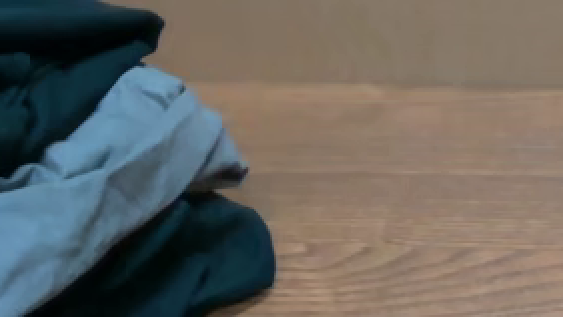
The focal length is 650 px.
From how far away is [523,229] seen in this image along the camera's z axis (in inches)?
15.58

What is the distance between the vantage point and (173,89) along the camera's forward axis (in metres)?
0.365

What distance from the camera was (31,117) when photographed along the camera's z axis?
1.008 ft

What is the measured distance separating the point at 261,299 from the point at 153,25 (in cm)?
17.3

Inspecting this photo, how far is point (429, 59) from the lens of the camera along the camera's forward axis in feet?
1.956

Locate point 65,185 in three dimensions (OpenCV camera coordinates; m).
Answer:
(-0.080, 0.010, 0.270)

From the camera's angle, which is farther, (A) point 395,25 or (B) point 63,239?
(A) point 395,25

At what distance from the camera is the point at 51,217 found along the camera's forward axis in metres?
0.261

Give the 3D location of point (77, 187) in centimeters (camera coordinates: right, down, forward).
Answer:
(-7.6, 1.1, 27.0)

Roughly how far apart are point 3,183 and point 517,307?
250mm

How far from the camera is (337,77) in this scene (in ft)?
2.053

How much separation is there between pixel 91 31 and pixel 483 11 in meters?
0.347

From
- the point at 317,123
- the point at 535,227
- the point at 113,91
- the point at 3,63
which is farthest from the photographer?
the point at 317,123

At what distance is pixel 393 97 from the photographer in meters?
0.592

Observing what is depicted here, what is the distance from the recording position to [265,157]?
514 millimetres

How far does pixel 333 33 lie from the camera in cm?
60.6

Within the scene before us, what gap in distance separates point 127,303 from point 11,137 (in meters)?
0.087

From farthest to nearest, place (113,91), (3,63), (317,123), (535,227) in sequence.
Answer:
(317,123) > (535,227) > (113,91) > (3,63)

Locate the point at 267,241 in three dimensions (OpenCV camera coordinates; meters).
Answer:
(-0.006, 0.046, 0.365)

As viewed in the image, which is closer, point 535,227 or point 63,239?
point 63,239

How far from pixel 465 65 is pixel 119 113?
36.1 cm

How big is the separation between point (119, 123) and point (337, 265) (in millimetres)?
147
